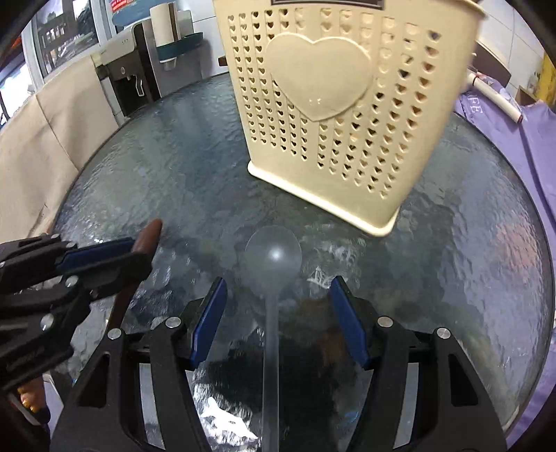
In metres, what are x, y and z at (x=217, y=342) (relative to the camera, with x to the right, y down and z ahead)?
(-0.037, 0.072, 0.112)

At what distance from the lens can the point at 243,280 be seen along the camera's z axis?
0.442 feet

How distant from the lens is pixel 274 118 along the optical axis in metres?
0.127

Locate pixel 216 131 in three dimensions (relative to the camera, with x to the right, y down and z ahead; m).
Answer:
(-0.077, -0.117, 0.243)

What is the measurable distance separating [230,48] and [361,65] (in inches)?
3.20

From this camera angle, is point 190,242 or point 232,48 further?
point 190,242

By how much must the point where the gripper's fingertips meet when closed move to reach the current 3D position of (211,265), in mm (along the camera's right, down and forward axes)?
(-47, -8, 13)

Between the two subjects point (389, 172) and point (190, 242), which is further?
point (190, 242)

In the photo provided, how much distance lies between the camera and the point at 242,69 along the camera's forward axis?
0.106m

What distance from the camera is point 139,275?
0.310 ft

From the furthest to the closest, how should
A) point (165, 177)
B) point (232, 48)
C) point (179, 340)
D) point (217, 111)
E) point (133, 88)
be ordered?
point (133, 88) > point (217, 111) > point (165, 177) > point (232, 48) > point (179, 340)

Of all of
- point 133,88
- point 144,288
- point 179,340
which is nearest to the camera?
point 179,340

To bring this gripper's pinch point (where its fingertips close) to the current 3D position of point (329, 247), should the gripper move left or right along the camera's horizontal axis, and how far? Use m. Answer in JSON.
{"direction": "right", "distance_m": 0.035}

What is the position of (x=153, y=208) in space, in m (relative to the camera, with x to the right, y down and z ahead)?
(-0.116, -0.015, 0.176)

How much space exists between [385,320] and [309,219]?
9.9 cm

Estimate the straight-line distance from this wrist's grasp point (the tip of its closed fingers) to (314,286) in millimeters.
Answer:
22

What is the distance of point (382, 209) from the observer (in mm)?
128

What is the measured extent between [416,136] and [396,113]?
14 mm

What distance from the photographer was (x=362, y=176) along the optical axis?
120 mm

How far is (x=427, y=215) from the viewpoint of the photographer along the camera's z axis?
0.511 ft

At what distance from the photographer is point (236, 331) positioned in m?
0.116

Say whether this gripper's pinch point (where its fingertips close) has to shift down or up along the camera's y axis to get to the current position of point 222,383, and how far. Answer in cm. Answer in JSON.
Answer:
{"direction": "down", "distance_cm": 5.7}

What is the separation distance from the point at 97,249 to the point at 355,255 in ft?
0.540

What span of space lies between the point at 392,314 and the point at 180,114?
379 mm

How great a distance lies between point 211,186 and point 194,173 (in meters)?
0.031

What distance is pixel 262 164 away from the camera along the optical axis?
0.575 ft

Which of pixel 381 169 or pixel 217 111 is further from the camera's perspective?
pixel 217 111
